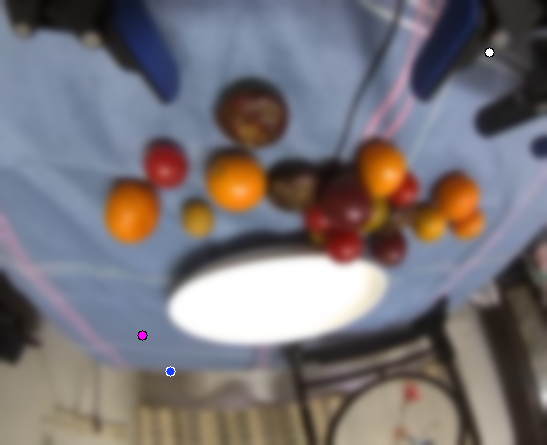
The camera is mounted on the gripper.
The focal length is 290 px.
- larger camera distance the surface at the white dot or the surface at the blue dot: The surface at the blue dot.
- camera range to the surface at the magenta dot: 43.9cm.
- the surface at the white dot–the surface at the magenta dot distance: 59.2cm.
